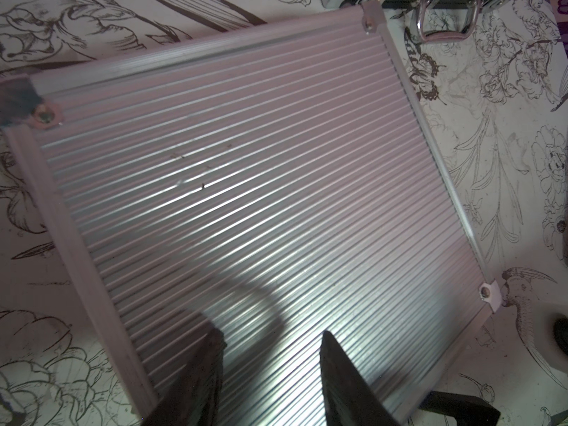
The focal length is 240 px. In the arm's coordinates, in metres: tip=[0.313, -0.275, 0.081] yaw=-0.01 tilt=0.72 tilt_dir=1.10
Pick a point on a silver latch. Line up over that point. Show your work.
Silver latch: at (490, 291)
Spot straight below the gripper: (265, 336)
Error right in the picture ≈ 0.160 m
Error up in the picture ≈ 0.007 m
Picture right, in the arm's axes = (cos(yaw), sin(yaw)) = (cos(-0.01), sin(-0.01)) = (1.000, -0.010)
Picture up, in the arm's axes = (-sin(yaw), cos(yaw)) = (0.010, 1.000)
Move = error right * picture right + error up * picture up = 0.160 * (1.000, -0.010) + 0.007 * (0.010, 1.000) = (0.160, 0.005) m
Target = tip + move = (0.313, -0.275) + (0.160, 0.005) = (0.473, -0.270) m
Length of the move = sqrt(0.160^2 + 0.005^2) = 0.160 m
Lined up before moving (within 0.02 m)? 0.160 >= 0.02, so no
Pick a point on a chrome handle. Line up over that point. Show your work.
Chrome handle: at (435, 36)
Spot straight below the gripper: (265, 336)
Error right in the picture ≈ 0.209 m
Error up in the picture ≈ 0.243 m
Picture right, in the arm's axes = (cos(yaw), sin(yaw)) = (cos(-0.01), sin(-0.01)) = (1.000, -0.010)
Picture up, in the arm's axes = (-sin(yaw), cos(yaw)) = (0.010, 1.000)
Move = error right * picture right + error up * picture up = 0.209 * (1.000, -0.010) + 0.243 * (0.010, 1.000) = (0.211, 0.241) m
Target = tip + move = (0.313, -0.275) + (0.211, 0.241) = (0.524, -0.034) m
Length of the move = sqrt(0.211^2 + 0.241^2) = 0.320 m
Lined up before moving (within 0.02 m)? 0.320 >= 0.02, so no
